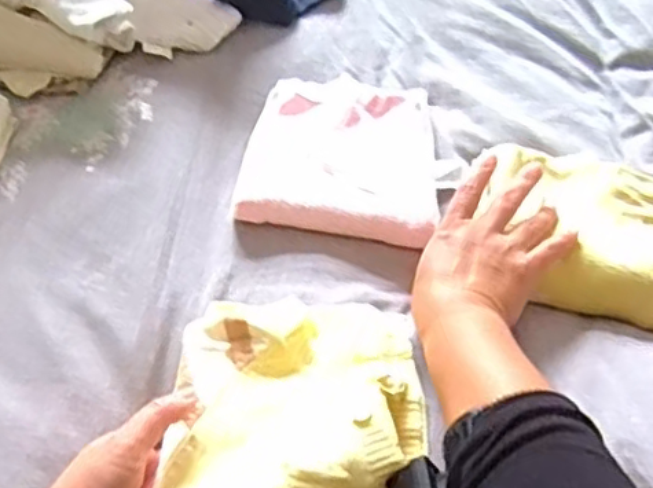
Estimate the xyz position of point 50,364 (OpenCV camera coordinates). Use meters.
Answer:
(-0.178, 0.078, 0.511)

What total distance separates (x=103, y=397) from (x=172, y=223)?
141 mm

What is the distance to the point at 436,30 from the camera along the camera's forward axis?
2.372 feet

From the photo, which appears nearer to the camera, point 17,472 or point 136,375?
point 17,472

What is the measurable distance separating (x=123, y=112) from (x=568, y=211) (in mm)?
361

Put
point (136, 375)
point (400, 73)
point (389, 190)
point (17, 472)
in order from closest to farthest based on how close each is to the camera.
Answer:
point (17, 472)
point (136, 375)
point (389, 190)
point (400, 73)

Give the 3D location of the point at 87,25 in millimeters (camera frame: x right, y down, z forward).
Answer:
(-186, -170, 609)

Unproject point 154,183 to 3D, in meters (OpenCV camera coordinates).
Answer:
(-0.132, -0.047, 0.605)

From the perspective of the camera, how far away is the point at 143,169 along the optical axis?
60.9cm

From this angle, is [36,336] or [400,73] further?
[400,73]

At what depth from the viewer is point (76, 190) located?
23.31 inches

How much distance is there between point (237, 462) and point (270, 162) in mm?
240

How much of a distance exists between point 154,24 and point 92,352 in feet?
1.014

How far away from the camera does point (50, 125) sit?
0.632 meters

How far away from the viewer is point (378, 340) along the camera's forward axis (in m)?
0.523

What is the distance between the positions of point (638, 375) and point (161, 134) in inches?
15.59

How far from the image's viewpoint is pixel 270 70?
2.287ft

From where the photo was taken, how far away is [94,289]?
54.7 cm

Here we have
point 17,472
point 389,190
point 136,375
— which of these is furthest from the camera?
point 389,190

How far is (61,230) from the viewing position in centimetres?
57.0

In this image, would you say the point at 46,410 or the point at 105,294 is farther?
the point at 105,294

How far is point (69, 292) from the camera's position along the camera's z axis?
54.2 centimetres

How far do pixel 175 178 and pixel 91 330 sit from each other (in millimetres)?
141
